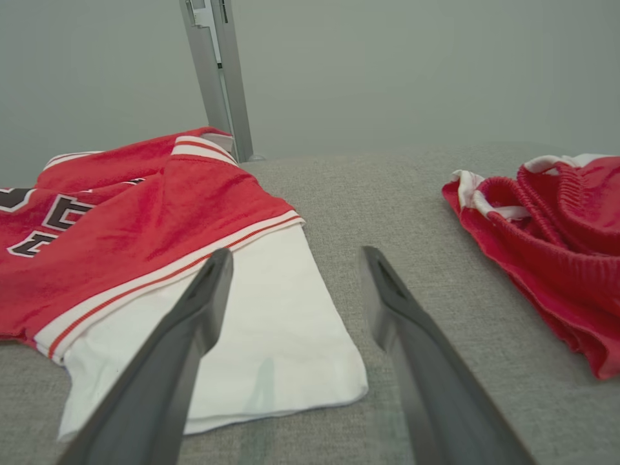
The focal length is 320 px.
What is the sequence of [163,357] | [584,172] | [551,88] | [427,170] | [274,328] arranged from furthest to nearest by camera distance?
[551,88] > [427,170] > [584,172] > [274,328] > [163,357]

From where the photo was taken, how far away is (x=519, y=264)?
0.594 ft

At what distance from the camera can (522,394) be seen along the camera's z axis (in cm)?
13.9

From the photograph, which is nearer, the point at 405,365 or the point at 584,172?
the point at 405,365

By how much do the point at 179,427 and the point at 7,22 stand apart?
2.275ft

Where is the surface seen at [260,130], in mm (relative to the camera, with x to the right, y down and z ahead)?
(-95, -194, 602)

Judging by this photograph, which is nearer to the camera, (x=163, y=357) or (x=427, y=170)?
(x=163, y=357)

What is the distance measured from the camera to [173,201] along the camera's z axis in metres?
0.213

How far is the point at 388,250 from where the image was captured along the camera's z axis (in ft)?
0.679

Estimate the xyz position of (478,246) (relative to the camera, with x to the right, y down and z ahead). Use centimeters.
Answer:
(10.6, 0.9, 21.0)

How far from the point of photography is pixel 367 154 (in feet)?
1.146

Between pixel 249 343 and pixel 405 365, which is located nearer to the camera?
pixel 405 365

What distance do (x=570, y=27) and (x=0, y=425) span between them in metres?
0.817

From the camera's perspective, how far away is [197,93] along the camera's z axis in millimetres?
543

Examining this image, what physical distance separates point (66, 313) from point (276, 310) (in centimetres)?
10.7

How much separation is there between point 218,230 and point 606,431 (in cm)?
21.0

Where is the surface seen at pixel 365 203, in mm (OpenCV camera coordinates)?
(42, -23, 253)

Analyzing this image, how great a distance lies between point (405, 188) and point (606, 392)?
17.3cm

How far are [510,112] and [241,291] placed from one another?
0.657m

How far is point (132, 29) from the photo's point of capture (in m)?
0.473

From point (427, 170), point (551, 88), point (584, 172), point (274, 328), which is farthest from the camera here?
point (551, 88)

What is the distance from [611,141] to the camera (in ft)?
2.185

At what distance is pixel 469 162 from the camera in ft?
1.036
